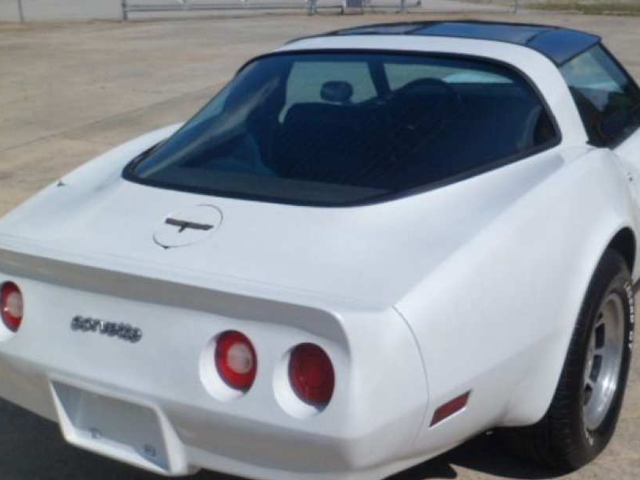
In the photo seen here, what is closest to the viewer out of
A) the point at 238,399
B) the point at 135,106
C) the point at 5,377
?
the point at 238,399

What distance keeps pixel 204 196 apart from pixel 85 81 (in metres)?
10.3

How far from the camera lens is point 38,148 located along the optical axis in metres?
9.21

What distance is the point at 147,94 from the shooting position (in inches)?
471

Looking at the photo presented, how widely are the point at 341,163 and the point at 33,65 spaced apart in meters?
12.5

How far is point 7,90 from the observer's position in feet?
41.7

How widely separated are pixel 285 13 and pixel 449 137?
846 inches

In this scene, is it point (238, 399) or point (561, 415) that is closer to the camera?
point (238, 399)

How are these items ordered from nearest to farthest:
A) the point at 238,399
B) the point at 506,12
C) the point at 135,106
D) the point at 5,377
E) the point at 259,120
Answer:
the point at 238,399 → the point at 5,377 → the point at 259,120 → the point at 135,106 → the point at 506,12

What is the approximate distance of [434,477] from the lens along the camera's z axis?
3.52 m

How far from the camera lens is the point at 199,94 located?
11.8 meters

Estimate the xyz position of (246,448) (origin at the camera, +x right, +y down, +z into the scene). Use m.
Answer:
(-0.19, 0.54, 2.71)

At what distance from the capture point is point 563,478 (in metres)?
3.44

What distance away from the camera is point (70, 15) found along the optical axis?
90.9ft

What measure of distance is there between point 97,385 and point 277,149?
1.08 metres

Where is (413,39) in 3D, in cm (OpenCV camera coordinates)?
(36, -76, 403)

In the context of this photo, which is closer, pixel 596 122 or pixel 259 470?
pixel 259 470

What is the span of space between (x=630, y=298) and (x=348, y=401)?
1.58 meters

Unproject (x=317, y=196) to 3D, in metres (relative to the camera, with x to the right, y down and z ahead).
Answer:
(-0.01, -0.13, 3.24)

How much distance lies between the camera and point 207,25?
70.8 feet

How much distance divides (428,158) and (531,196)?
36 centimetres

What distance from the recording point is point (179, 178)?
358 cm
